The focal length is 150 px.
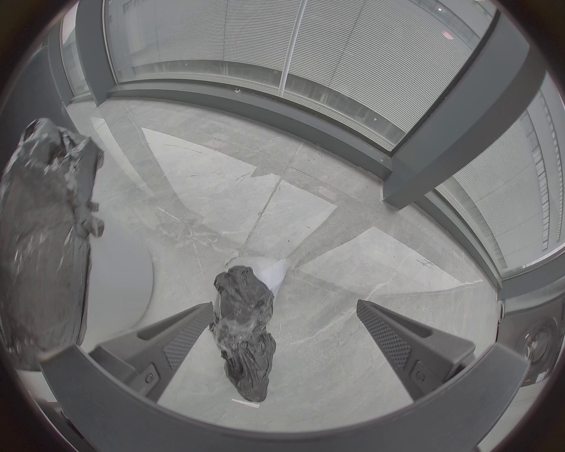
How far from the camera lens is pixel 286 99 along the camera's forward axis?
0.37 metres

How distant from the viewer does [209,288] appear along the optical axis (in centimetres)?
21.8

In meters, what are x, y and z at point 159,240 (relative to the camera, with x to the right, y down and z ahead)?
(-0.218, 0.025, 0.226)

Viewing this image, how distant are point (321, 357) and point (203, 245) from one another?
279 millimetres

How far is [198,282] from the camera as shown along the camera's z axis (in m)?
0.22

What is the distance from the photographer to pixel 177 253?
0.23 m

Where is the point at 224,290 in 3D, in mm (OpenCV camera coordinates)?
(-64, 71, 160)

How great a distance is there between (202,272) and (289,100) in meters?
0.49

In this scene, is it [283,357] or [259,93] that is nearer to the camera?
[283,357]

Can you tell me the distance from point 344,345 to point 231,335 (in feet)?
0.68

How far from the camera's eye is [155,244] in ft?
0.73

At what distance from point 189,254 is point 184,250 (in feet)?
0.04

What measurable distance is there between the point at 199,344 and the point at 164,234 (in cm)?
19.2

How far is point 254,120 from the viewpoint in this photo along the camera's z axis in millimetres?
381

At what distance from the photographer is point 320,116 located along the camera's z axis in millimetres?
378

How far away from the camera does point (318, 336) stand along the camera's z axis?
0.723 ft

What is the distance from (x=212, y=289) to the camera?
219mm

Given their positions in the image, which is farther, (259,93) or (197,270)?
(259,93)

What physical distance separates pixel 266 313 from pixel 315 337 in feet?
0.40

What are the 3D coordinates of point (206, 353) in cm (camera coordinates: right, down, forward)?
(-11.5, 19.4, 17.6)

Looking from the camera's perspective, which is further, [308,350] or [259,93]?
[259,93]
